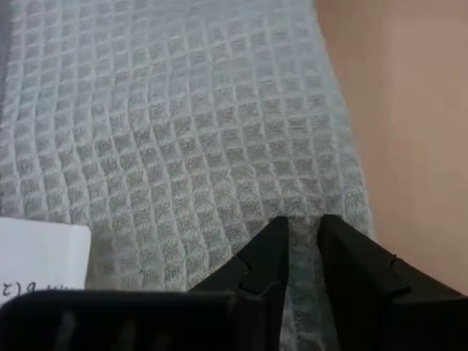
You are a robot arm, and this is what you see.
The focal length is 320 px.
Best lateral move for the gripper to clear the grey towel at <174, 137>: right.
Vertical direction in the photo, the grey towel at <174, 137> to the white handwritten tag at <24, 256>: down.
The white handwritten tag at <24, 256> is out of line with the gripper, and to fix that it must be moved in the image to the right.
